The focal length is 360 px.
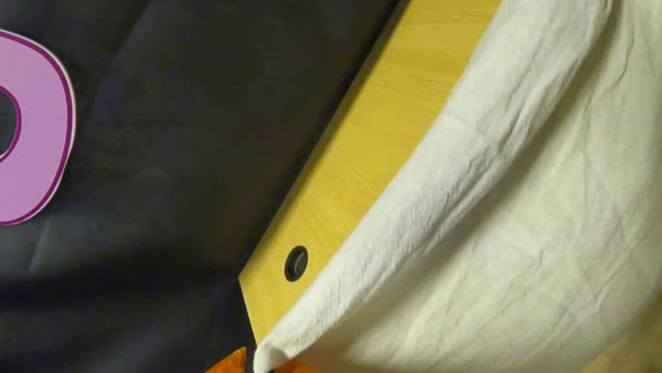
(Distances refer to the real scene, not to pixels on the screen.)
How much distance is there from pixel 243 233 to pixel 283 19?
37.3 centimetres

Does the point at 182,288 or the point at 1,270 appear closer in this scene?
the point at 1,270

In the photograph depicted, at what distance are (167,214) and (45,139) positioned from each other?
20.5cm

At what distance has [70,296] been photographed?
15.22 inches

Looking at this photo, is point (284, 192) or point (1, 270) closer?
point (1, 270)

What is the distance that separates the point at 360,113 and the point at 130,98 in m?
0.32

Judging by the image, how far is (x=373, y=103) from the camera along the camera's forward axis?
0.50m

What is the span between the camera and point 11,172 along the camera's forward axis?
29.8 centimetres

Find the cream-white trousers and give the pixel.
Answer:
(552, 159)

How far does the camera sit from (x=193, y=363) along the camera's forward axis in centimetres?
53.4

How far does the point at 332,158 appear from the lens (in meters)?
0.53

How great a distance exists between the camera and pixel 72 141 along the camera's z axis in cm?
33.2

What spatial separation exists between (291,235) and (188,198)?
17.4 cm

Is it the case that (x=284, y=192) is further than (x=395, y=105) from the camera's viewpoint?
Yes

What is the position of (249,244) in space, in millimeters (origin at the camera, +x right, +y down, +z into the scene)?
(-135, 111, 574)

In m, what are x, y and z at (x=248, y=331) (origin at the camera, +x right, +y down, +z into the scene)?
(-0.147, 0.314, 0.605)

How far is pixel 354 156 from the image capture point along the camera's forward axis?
0.49m

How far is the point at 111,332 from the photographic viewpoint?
43.3 centimetres

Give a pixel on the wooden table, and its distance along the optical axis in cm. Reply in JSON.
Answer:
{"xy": [397, 93], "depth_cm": 46.0}
